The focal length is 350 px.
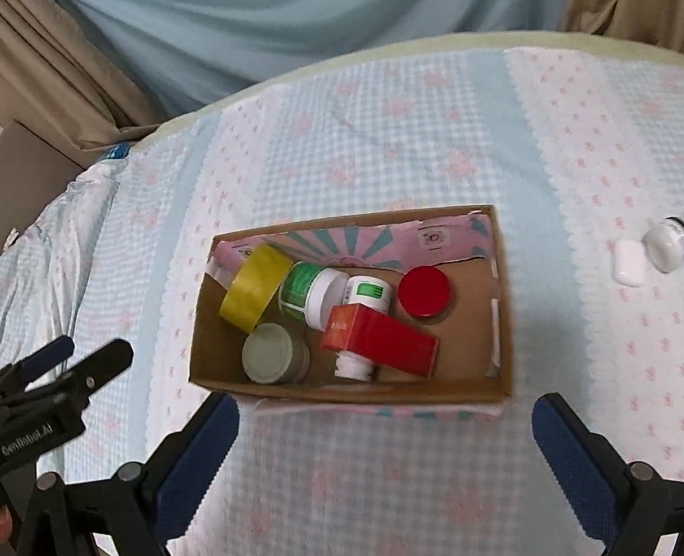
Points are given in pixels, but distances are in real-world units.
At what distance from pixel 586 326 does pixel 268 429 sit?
38.2 centimetres

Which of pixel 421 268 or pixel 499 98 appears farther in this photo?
pixel 499 98

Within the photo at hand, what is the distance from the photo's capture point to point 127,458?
458 mm

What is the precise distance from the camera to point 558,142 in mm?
377

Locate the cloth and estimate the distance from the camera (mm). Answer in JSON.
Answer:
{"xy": [440, 505], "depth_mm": 285}

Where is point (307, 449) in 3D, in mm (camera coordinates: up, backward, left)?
(-192, -359, 44)

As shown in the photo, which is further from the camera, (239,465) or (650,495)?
(239,465)

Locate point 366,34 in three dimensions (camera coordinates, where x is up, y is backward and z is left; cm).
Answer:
(65.2, -76.0, -4.2)

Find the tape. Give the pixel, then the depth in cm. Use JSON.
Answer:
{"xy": [255, 287], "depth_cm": 34.5}

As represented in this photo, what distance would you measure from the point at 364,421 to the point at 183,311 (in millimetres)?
336

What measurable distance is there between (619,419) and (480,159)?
1.169 ft

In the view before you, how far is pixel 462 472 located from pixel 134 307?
0.60 meters

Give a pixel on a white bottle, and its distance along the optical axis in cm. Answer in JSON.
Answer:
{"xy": [368, 292], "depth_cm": 35.5}

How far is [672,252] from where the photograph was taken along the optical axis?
240mm

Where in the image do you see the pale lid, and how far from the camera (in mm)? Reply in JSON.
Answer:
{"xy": [269, 361], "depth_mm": 369}

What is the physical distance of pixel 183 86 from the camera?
934 millimetres

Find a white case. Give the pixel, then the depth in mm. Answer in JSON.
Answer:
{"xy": [630, 262], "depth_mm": 284}

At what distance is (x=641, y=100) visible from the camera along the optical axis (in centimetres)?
34.1

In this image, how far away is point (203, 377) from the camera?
35.2 cm

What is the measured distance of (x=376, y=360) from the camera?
28.8cm

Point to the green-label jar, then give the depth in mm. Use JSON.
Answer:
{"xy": [308, 293], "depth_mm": 356}

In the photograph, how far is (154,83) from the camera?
90.3 cm

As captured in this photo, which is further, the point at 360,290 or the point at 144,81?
the point at 144,81
